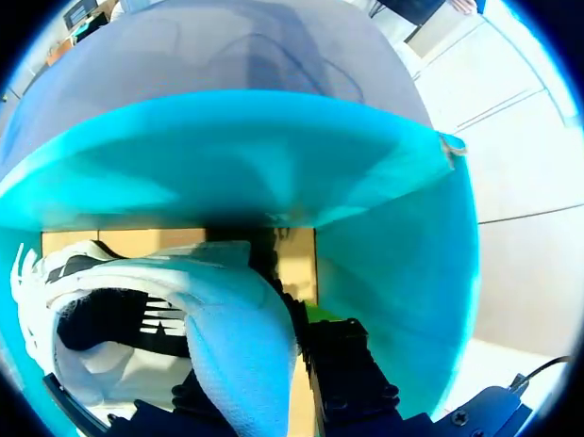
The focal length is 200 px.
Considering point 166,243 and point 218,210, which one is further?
point 166,243

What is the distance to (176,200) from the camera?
0.238ft

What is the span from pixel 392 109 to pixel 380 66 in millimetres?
111

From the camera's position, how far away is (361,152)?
0.044 m

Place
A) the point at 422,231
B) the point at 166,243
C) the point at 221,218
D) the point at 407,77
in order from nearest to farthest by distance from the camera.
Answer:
1. the point at 422,231
2. the point at 221,218
3. the point at 166,243
4. the point at 407,77

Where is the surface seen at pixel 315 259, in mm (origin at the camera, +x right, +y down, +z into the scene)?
(20, 35, 167)

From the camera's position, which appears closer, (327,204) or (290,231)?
(327,204)

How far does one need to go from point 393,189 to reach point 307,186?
32 mm

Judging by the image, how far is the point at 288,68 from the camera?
201mm

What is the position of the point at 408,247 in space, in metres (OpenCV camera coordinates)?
(0.043, 0.010, 0.065)

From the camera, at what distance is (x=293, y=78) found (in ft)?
0.653

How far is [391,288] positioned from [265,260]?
106 millimetres

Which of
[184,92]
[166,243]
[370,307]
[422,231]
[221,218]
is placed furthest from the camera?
[184,92]

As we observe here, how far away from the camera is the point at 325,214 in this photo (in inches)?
4.54

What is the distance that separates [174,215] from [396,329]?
124 mm

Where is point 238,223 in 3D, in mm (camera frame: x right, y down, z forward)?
(-38, 4, 136)

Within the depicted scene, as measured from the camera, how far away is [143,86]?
6.17 inches

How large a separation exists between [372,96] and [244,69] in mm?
170

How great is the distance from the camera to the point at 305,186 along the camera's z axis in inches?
2.68

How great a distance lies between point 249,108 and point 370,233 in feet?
0.260

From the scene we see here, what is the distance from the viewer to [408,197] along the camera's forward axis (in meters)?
0.064

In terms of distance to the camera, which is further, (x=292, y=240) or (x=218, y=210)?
(x=292, y=240)

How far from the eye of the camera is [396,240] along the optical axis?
0.235 feet
